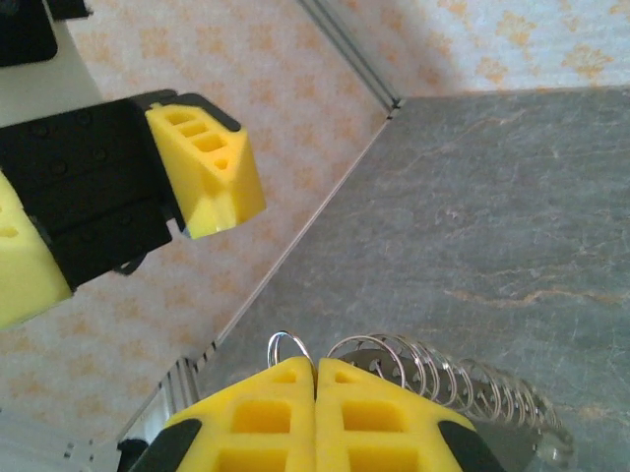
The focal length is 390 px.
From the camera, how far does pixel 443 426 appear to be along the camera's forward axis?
6.2 centimetres

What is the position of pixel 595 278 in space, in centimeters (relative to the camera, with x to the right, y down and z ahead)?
(25.7, 4.3, 35.4)

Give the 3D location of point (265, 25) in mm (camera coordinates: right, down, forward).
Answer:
(-99, -384, 706)

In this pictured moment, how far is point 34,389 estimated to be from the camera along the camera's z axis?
2.368ft

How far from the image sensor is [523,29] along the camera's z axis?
0.484 metres

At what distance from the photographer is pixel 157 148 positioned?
157 millimetres

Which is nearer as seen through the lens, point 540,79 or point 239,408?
point 239,408

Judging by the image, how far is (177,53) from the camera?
66.2 centimetres

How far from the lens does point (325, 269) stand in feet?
2.136

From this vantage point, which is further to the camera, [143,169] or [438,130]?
[438,130]

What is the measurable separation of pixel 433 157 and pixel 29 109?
22.15 inches

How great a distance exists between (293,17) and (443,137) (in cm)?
36.6

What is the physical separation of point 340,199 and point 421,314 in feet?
1.110

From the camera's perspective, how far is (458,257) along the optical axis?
47.5cm

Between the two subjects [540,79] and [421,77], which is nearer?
[540,79]

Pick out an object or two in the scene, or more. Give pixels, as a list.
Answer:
- small wire ring [288, 346]

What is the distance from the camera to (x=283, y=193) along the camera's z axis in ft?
2.689

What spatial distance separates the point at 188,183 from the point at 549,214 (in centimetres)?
41.4
